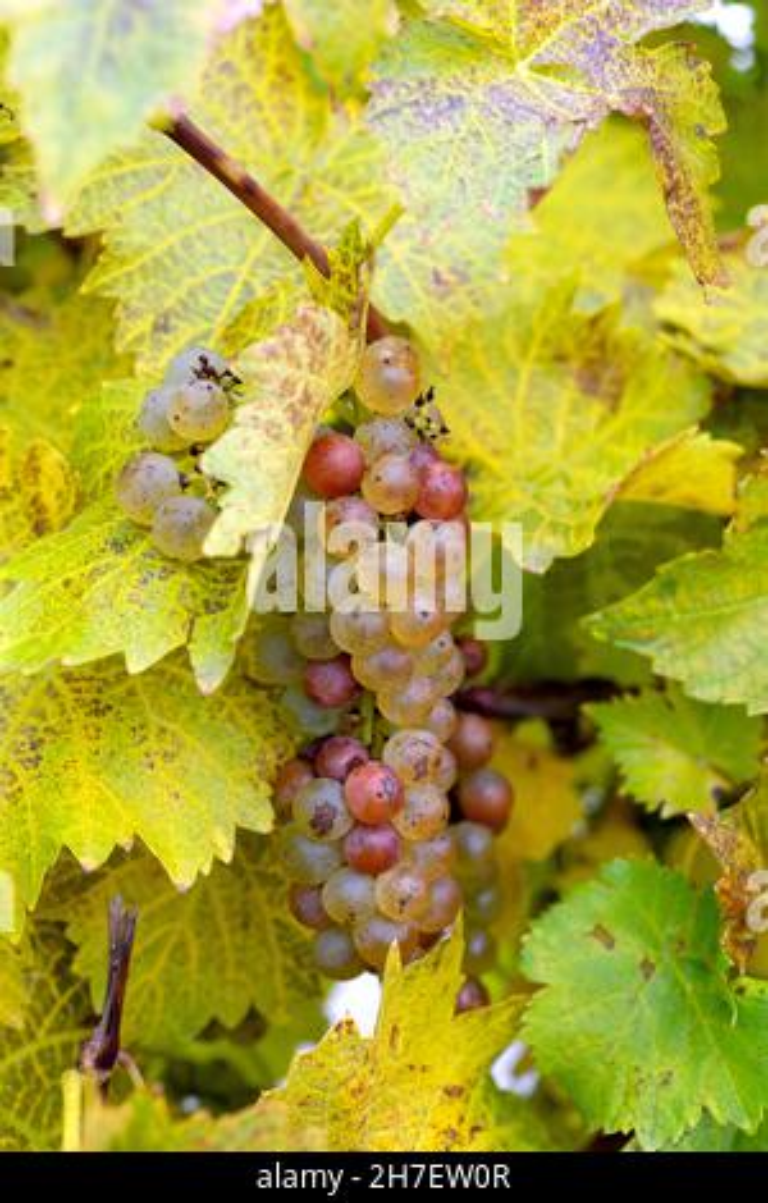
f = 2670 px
Please compute the straight-line distance between the ripe grape at (387, 377) and the grape cluster at (410, 677). Answer in centimeters. Return JSON.
Answer: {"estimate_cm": 6.6}
I'd like to know the distance between point (165, 692) and the vine stem at (254, 198). Answer in centimeters. Return JSON.
Answer: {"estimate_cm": 10.8}
Is the vine stem at (254, 198) in excess of 90 centimeters from the lens? Return JSON.
Answer: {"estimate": false}
distance point (387, 367) and point (677, 106)
Answer in centimeters. Return JSON.
Answer: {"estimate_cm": 9.0}
Depth reading at the grape cluster at (410, 677) in centimeters? Return JSON.
Answer: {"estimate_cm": 57.4}
How far does the camera sit from the ripe grape at (387, 377) in centimeters? Return JSON.
Answer: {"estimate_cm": 55.2}
Point (387, 367) — depth in centimeters? Return JSON.
Answer: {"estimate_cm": 55.2}
